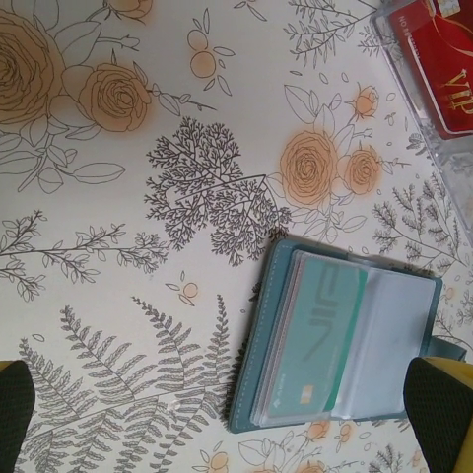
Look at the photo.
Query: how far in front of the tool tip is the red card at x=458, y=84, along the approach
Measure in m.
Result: 0.164
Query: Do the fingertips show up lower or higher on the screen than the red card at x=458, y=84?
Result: lower
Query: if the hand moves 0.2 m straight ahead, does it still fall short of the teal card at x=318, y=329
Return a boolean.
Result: false
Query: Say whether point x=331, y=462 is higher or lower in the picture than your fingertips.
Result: lower
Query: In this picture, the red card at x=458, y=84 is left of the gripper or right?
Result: right
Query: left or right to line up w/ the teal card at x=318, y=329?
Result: right
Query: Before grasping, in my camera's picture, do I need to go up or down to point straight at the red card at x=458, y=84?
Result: up
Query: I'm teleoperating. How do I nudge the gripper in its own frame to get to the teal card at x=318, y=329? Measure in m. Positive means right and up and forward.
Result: 0.058, -0.068, 0.100
